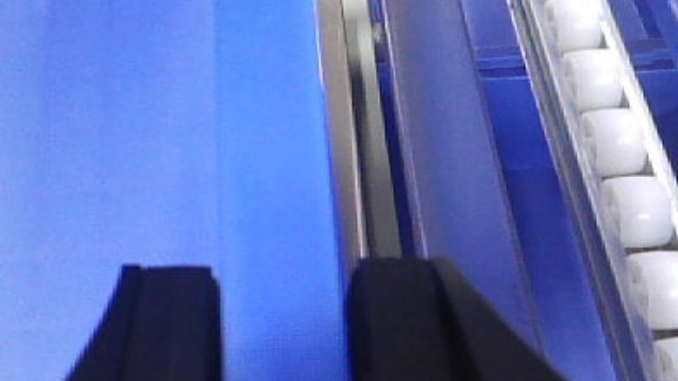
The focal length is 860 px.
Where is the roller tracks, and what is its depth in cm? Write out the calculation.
Pixel: (599, 134)
Endpoints: (549, 135), (643, 100)
Apparent size = √((643 - 549)² + (135 - 100)²) = 100 px
Real size ≈ 4.6 cm
Depth = focal length × real size / apparent size = 860 × 4.6 / 100 = 39.6 cm
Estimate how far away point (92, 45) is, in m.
0.302
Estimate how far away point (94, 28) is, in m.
0.305
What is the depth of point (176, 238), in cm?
27.8
